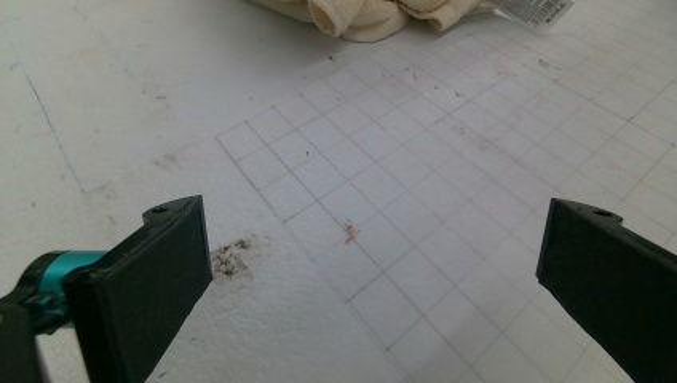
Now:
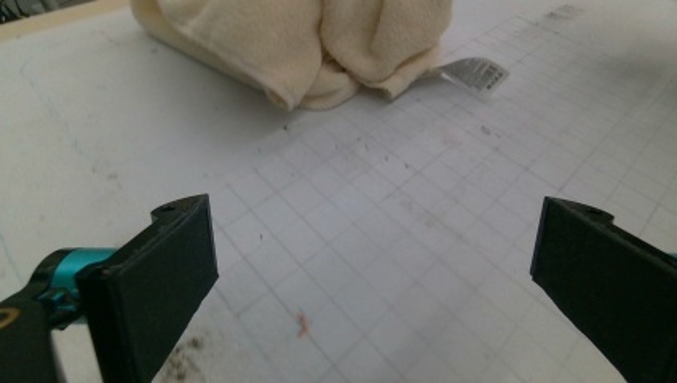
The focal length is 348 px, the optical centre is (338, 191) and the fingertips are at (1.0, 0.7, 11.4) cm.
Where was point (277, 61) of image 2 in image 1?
out of view
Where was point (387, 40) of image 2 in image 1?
out of view
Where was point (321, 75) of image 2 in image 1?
[369, 2]
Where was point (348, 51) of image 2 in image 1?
out of view
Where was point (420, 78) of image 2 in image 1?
[471, 14]
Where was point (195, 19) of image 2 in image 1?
out of view
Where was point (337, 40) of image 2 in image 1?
out of view
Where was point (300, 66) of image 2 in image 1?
out of view
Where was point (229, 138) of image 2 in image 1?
[274, 66]
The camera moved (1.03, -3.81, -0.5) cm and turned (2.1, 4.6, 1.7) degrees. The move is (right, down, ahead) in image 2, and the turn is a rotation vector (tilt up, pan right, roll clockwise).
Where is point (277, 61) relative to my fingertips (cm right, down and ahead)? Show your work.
Same point in image 1: out of view, so can't triangulate
Depth ~ 22.3 cm
Right of the camera = (x - centre x) * depth / focal length = (277 - 338) * 22.3 / 348 = -3.9 cm
Down from the camera = (y - centre y) * depth / focal length = (61 - 191) * 22.3 / 348 = -8.3 cm
Offset = (right, down, depth) - fingertips = (-3.9, -8.3, 22.3) - (1.0, 0.7, 11.4) = (-4.9, -9.0, 10.9) cm
Between the fingers? no
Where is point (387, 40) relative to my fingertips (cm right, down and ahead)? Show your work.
Same point in image 1: out of view, so can't triangulate
Depth ~ 24.7 cm
Right of the camera = (x - centre x) * depth / focal length = (387 - 338) * 24.7 / 348 = 3.5 cm
Down from the camera = (y - centre y) * depth / focal length = (40 - 191) * 24.7 / 348 = -10.7 cm
Offset = (right, down, depth) - fingertips = (3.5, -10.7, 24.7) - (1.0, 0.7, 11.4) = (2.5, -11.4, 13.3) cm
Between the fingers? no
